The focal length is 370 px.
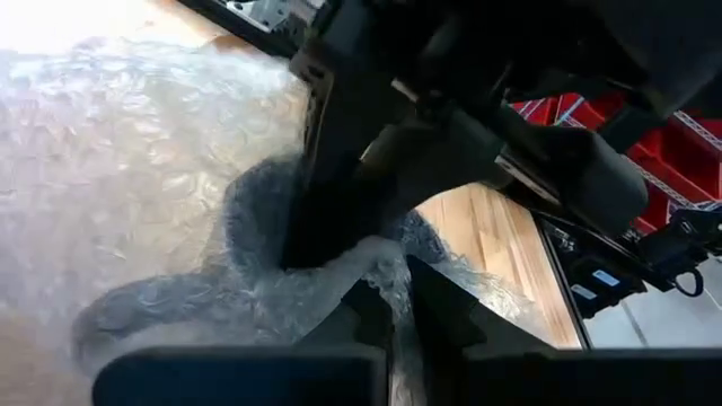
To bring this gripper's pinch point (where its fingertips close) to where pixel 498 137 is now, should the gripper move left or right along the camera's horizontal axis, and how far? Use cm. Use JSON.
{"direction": "right", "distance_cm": 3.6}

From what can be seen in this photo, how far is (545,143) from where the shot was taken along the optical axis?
142 millimetres

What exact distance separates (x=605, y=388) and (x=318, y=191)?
104mm

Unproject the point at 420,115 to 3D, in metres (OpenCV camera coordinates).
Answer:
(0.018, -0.029, 0.116)

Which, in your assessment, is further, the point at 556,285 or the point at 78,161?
the point at 556,285

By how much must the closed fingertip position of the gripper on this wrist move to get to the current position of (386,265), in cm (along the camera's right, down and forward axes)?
(-0.4, -0.4, -1.4)

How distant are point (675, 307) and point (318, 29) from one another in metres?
2.99

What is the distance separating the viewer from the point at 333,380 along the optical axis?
0.04m

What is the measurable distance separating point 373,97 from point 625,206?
0.11 metres

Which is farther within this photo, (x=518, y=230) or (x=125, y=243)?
(x=518, y=230)

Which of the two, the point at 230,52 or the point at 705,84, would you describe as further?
the point at 230,52

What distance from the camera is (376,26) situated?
10.4 centimetres

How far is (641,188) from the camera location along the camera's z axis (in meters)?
0.15

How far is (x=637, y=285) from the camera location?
552 mm

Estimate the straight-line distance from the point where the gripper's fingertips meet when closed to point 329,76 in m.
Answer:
0.06

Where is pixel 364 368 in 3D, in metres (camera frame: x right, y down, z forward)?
(0.000, 0.015, 0.035)

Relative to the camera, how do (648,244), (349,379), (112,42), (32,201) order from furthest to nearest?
(648,244), (112,42), (32,201), (349,379)

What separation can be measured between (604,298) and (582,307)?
0.03 meters

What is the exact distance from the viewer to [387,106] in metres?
0.11

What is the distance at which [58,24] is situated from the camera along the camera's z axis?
259 millimetres

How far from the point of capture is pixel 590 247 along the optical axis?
0.53 m

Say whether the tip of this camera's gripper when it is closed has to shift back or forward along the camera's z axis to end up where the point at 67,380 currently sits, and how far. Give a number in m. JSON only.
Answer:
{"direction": "forward", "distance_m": 0.026}

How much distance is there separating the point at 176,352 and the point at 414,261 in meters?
0.07

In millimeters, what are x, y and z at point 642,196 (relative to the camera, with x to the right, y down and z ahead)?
(112, -4, 146)

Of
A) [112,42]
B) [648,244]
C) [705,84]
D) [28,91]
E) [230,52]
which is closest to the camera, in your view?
[705,84]

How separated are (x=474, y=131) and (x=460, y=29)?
3.1 cm

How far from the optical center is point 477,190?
1.492ft
